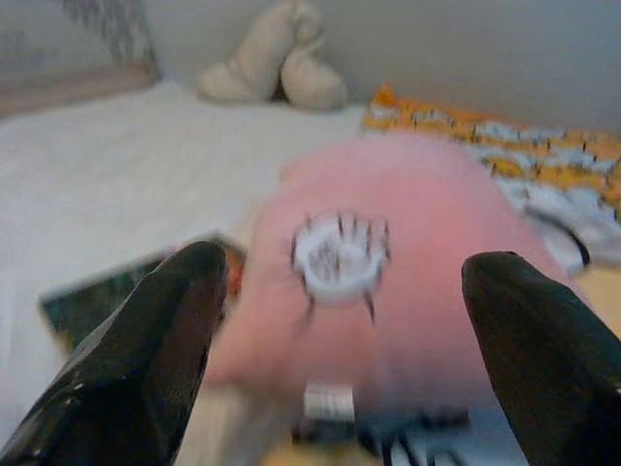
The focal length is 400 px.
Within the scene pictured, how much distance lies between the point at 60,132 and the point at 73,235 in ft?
1.689

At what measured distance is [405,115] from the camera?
1.147 meters

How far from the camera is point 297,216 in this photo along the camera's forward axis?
0.304m

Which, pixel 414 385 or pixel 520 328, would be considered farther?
pixel 414 385

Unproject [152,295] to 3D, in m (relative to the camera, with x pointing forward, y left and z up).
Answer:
(0.072, 0.029, -0.011)

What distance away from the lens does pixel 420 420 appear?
10.82 inches

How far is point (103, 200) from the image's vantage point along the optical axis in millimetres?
601

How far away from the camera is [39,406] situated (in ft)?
0.183

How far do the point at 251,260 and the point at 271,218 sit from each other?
40 millimetres

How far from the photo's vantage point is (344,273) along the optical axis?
25.2 centimetres

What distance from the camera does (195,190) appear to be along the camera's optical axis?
643 millimetres

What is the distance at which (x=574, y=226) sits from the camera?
0.373m

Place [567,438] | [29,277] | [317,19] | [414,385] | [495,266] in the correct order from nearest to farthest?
1. [567,438]
2. [495,266]
3. [414,385]
4. [29,277]
5. [317,19]

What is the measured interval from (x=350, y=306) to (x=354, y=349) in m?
0.026

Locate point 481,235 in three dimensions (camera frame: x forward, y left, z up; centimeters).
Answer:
(27.2, -11.5, -0.1)

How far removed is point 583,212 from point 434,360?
0.261 meters

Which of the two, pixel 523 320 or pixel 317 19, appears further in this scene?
pixel 317 19

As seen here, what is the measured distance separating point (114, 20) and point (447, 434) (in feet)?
4.831

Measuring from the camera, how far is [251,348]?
0.241 metres

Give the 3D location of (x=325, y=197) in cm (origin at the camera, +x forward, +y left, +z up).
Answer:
(31.9, -0.9, 2.9)

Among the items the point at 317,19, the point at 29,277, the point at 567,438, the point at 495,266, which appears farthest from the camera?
the point at 317,19

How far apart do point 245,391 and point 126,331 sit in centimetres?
19.5

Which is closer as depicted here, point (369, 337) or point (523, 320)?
point (523, 320)
